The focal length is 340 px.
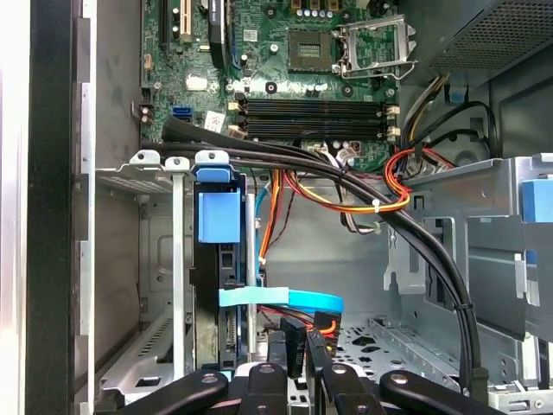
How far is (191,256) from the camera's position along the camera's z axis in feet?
0.592

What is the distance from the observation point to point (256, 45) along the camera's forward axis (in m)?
0.326

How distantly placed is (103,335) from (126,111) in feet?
0.563

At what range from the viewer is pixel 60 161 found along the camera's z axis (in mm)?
155

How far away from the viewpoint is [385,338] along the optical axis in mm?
290

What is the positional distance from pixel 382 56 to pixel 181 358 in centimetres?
31.4

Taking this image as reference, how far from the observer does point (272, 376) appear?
0.107 meters

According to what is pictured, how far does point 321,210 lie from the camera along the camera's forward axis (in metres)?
0.345

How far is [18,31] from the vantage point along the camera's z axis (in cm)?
15.7

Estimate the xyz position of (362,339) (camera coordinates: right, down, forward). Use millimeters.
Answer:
(75, 112, 299)

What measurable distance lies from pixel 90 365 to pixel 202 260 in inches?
2.77

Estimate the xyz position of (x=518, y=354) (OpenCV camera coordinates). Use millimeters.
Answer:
(136, 81, 191)

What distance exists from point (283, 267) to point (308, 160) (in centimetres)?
12.3

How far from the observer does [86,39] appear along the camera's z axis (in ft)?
0.539

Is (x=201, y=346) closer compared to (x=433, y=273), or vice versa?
(x=201, y=346)

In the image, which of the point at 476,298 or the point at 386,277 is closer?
the point at 476,298

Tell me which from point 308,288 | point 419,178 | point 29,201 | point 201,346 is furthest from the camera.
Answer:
point 308,288

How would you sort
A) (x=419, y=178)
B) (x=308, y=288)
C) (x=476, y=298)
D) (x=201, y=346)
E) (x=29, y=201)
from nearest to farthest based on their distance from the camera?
(x=29, y=201) → (x=201, y=346) → (x=476, y=298) → (x=419, y=178) → (x=308, y=288)

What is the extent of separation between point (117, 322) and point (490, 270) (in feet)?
0.835

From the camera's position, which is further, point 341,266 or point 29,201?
point 341,266

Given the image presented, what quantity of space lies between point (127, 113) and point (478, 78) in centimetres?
33.1

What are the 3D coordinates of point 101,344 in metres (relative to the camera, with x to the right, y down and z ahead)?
(-0.110, 0.083, 0.212)

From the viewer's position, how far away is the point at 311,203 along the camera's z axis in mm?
344
